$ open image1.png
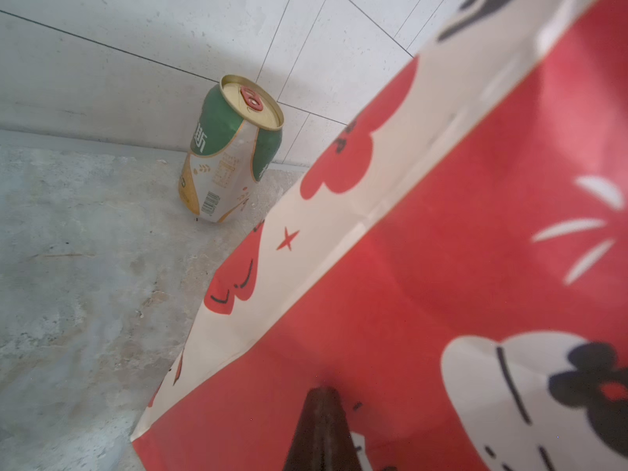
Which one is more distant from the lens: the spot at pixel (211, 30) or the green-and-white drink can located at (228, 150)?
I'd go with the spot at pixel (211, 30).
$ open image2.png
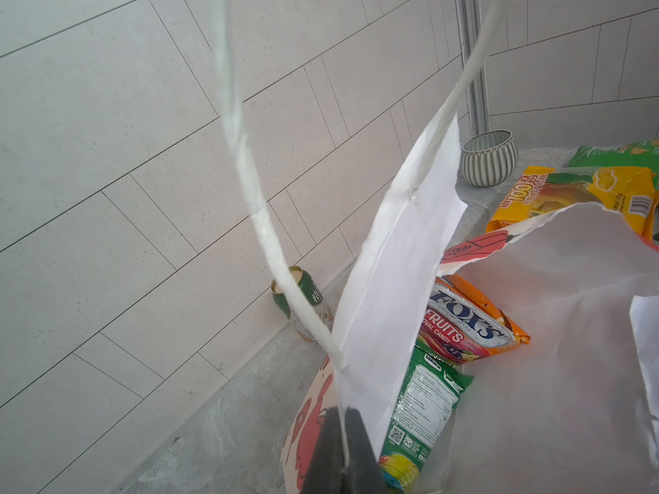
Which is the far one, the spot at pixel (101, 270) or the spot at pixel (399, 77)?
It would be the spot at pixel (399, 77).
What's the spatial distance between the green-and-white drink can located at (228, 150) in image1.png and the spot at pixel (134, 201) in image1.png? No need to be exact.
About 10 centimeters.
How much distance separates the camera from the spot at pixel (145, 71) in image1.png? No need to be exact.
Roughly 25 centimeters from the viewpoint.
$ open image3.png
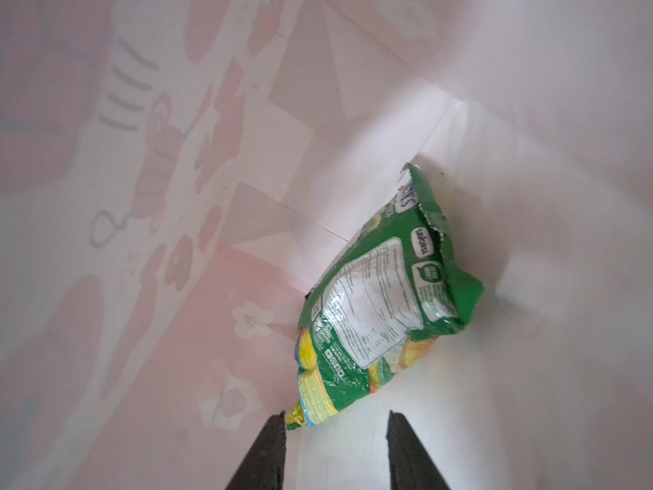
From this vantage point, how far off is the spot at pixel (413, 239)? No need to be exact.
About 17 centimeters.
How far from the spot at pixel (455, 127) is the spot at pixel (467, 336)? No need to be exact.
About 14 centimeters, straight-line.
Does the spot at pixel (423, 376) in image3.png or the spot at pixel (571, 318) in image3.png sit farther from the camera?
The spot at pixel (423, 376) in image3.png is further away.
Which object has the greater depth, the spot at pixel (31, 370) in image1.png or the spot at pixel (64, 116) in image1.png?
Probably the spot at pixel (64, 116) in image1.png.
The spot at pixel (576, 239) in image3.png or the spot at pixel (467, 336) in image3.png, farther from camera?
The spot at pixel (467, 336) in image3.png, I'd say.
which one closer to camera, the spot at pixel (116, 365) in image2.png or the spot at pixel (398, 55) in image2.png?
The spot at pixel (116, 365) in image2.png is the nearer one.
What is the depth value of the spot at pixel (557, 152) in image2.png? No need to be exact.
54 centimeters, roughly.
